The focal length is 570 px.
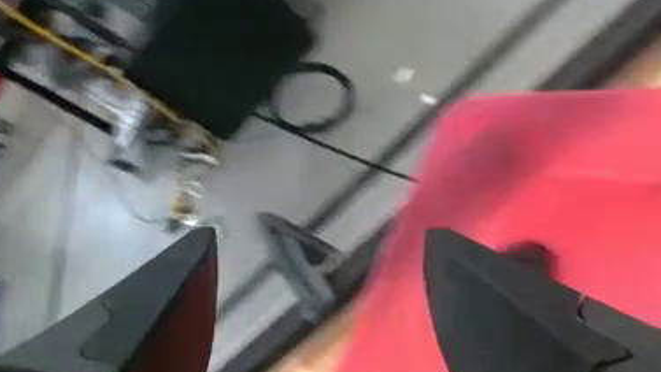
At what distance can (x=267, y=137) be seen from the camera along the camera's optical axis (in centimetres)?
221.3

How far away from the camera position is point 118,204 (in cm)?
291.8

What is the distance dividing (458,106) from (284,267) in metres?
0.158

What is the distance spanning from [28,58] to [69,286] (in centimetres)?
121.0

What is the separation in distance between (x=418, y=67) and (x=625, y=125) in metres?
1.583

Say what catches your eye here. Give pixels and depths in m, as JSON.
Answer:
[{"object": "pink bin", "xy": [584, 216], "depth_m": 0.297}]

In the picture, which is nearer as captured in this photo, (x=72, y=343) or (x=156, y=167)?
(x=72, y=343)

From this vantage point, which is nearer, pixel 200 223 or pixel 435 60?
pixel 435 60

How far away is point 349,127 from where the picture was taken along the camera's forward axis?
189.3 cm

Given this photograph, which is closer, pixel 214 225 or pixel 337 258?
pixel 337 258

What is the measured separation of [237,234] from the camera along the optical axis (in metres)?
2.052

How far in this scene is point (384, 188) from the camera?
5.451 feet

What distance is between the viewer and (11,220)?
416.6cm

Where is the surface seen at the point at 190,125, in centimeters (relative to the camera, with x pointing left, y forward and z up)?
(63.9, 252.0, 27.5)

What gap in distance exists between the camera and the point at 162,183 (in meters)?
2.677

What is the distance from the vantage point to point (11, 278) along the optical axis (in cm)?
355.6

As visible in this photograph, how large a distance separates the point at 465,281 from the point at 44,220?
4.057 meters

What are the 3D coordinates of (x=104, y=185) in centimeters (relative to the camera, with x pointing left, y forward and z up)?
(131.1, 317.7, 0.5)
